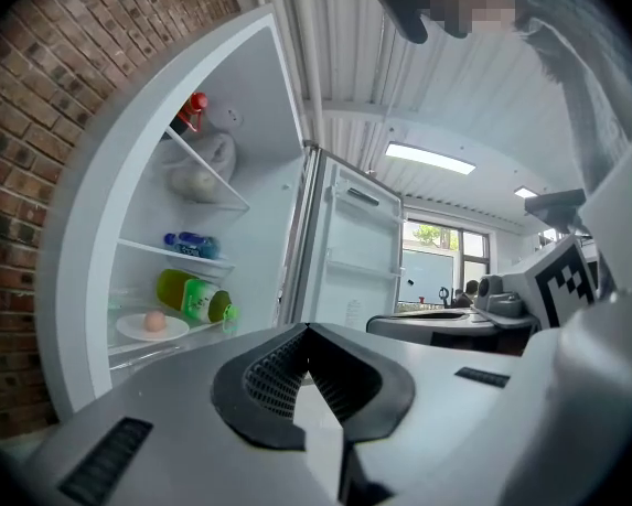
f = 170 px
i need the depth for the spot at (254, 230)
A rough figure will do. Say it as you would aloud. -> Five hundred two millimetres.
900 millimetres — is the spot at (290, 110) closer than that to the camera? -> Yes.
is the spot at (292, 174) behind the green bottle depth-wise
Not visible? Then just say "null". -> Yes.
